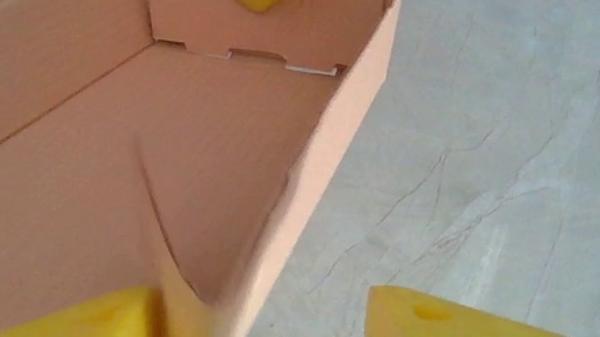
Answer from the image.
**Question:** Is the box @ (103,180) sitting left or right of the fingertips? Format: JSON
**Answer:** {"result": "left"}

**Question:** Estimate the camera's range to the box @ (103,180). Report lengths in cm. Format: JSON
**Answer:** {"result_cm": 15.4}

